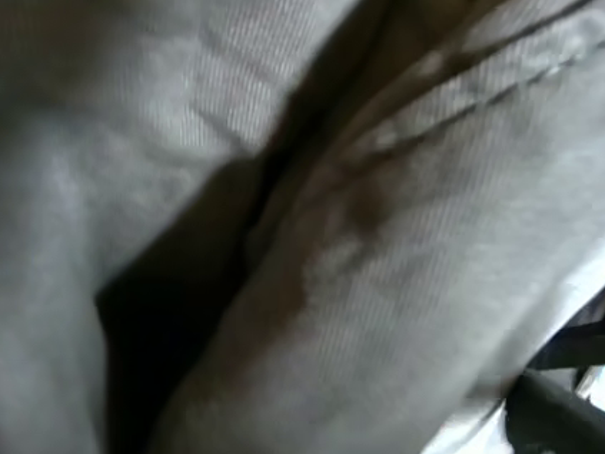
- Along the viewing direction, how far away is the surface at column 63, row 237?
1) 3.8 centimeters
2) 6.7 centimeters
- 2) 6.7 centimeters
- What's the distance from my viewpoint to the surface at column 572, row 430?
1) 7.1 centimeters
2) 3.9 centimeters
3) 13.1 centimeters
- 1) 7.1 centimeters
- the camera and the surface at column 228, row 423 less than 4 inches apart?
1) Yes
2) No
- 1) Yes
